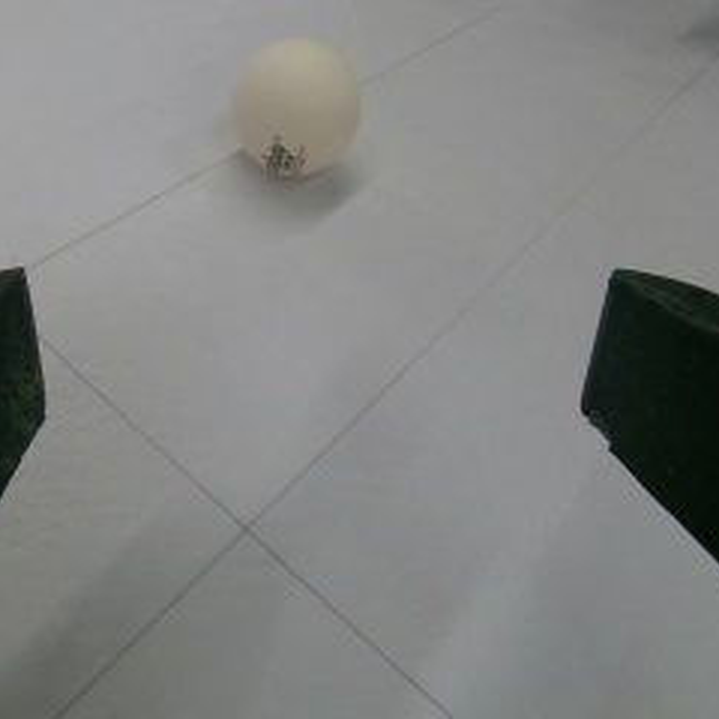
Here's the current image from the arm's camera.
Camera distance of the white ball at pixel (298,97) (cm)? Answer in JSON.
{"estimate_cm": 18.3}
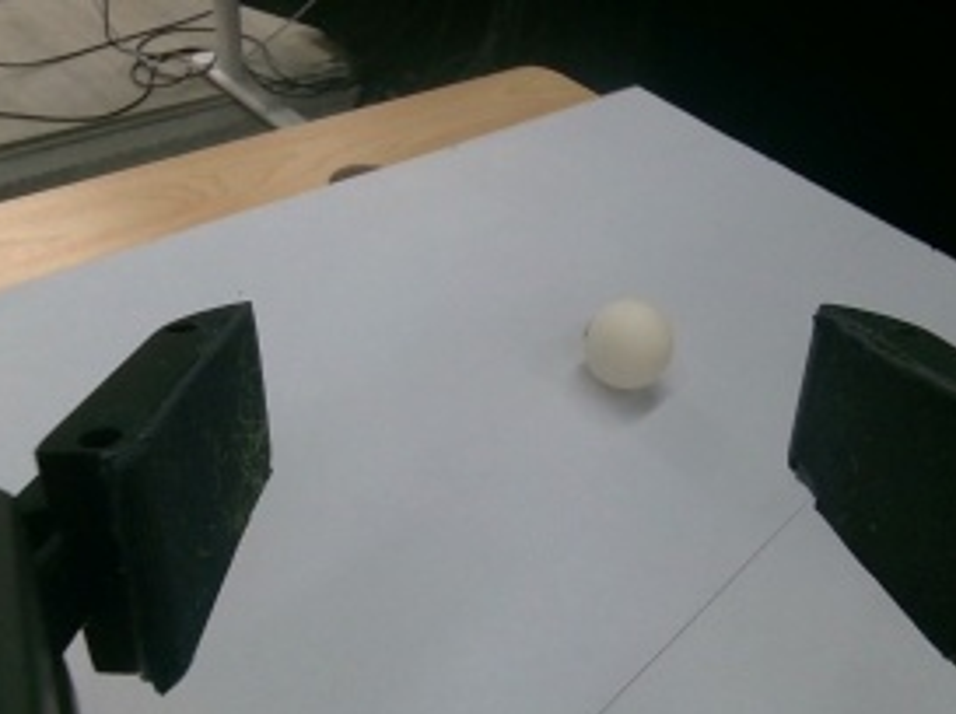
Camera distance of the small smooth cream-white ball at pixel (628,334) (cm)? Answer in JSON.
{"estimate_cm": 32.1}
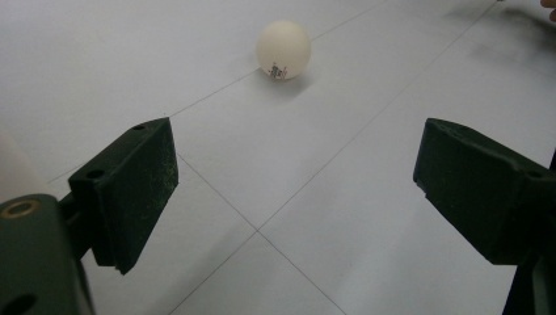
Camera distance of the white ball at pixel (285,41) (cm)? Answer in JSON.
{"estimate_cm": 18.6}
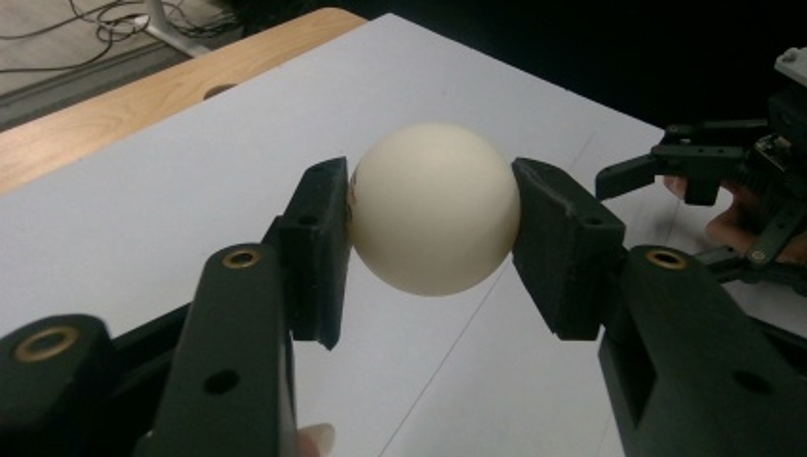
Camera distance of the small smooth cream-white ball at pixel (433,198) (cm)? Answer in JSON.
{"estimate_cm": 9.9}
